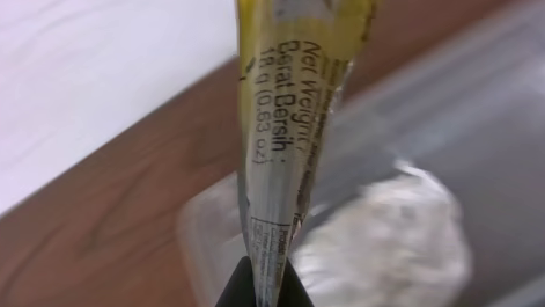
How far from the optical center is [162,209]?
0.36 metres

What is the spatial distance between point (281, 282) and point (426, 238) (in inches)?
7.93

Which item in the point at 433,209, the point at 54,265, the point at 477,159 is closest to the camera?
the point at 433,209

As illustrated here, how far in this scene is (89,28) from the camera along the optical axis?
316mm

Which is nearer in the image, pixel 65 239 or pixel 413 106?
pixel 413 106

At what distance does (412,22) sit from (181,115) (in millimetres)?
266

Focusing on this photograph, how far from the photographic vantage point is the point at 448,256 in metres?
0.25

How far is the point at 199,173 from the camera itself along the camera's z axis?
0.37 m

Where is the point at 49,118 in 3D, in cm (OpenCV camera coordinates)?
(-22.0, -3.4, 35.8)

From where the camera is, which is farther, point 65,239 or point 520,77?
point 65,239

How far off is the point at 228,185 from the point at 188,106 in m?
0.12

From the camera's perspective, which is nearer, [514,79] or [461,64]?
[514,79]

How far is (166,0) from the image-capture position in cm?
33.1

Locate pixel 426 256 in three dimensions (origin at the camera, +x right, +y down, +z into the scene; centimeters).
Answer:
(9.9, 6.7, 24.7)

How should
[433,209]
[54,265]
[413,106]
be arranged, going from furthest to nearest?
[54,265] → [413,106] → [433,209]

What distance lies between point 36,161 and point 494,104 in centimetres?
44.2

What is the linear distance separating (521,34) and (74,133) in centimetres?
44.3

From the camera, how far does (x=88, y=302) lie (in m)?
0.34

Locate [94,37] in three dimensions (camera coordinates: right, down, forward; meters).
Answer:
(-0.158, -0.102, 0.324)

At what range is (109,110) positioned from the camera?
0.39m

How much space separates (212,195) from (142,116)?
13.3 cm

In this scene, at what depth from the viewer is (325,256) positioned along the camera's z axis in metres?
0.28

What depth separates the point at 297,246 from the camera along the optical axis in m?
0.29
